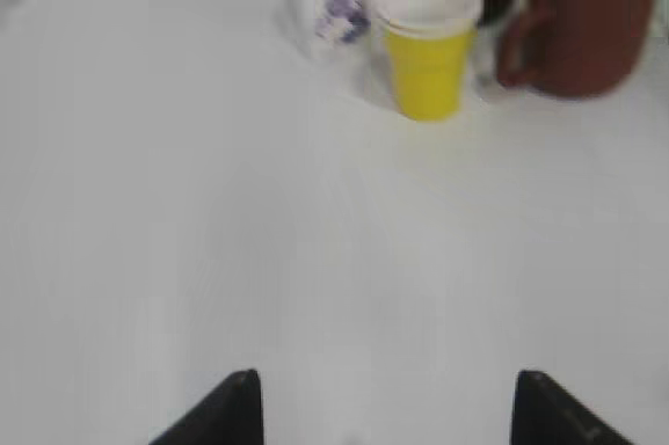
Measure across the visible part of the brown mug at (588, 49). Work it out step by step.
Real size ≈ 10.2 cm
Edge pixels: (497, 49), (641, 49)
Apparent size = 641 − 497 = 144 px
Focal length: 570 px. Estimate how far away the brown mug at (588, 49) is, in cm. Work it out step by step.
Depth = focal length × real size ÷ apparent size = 570 × 10.2 ÷ 144 = 40.4 cm
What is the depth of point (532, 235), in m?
0.356
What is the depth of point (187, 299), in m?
0.343
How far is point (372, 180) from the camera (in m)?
0.396
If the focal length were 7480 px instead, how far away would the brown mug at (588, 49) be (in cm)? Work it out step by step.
Depth = focal length × real size ÷ apparent size = 7480 × 10.2 ÷ 144 = 529.8 cm
